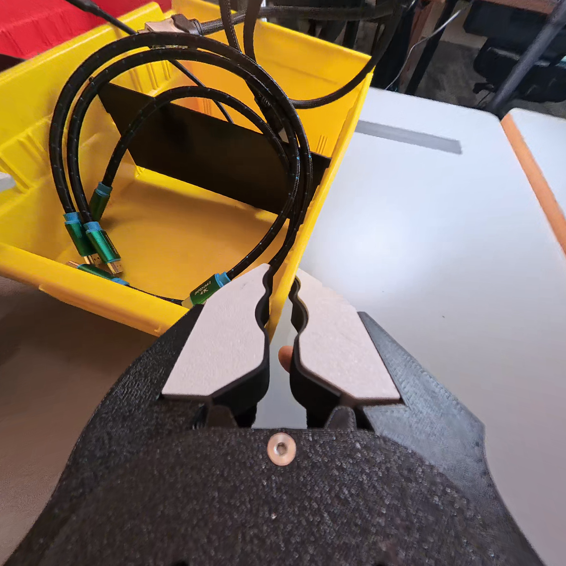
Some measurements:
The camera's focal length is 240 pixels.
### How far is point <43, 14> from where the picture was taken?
Approximately 31.7 cm.

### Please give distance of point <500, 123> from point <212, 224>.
Approximately 60.2 cm.

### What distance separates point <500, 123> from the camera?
Approximately 46.4 cm.

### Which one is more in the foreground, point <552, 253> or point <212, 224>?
Point <212, 224>.

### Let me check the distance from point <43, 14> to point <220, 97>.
Approximately 38.6 cm.

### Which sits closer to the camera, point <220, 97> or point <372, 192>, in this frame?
Point <220, 97>.

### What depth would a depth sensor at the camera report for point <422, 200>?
Approximately 31.6 cm.

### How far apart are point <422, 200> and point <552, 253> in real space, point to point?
Approximately 15.8 cm.

